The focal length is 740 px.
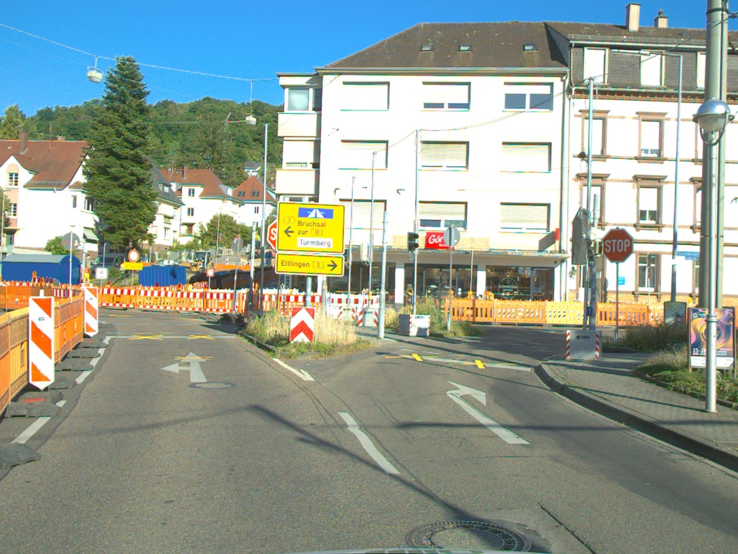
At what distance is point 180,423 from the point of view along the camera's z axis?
8538mm

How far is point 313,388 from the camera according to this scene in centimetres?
1135

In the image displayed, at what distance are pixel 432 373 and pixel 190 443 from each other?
22.9 ft

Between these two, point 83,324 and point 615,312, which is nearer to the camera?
point 83,324

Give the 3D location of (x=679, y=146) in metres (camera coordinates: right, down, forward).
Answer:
(15.93, -6.41, 37.85)

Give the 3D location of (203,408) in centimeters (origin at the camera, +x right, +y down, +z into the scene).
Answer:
(-209, 158, 949)

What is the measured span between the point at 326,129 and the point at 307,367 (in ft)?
87.8

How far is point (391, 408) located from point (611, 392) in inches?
134

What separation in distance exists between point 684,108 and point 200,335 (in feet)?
93.3

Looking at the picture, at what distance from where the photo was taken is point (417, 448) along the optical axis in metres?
7.27

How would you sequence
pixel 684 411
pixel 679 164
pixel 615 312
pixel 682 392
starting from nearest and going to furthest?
pixel 684 411, pixel 682 392, pixel 615 312, pixel 679 164

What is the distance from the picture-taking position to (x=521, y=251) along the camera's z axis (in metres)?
37.9

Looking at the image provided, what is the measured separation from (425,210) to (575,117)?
8888 mm

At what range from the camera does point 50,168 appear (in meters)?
80.5

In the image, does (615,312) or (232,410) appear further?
(615,312)

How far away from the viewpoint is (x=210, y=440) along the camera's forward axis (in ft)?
25.2

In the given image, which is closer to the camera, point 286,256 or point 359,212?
point 286,256

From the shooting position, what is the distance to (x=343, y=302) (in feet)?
116

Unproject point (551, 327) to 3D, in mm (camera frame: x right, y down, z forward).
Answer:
(7676, 2009, 31154)

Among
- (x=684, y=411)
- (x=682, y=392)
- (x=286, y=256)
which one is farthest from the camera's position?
(x=286, y=256)

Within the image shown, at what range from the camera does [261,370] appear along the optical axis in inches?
534

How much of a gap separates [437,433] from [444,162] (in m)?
31.6

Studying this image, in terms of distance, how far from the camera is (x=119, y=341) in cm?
1953
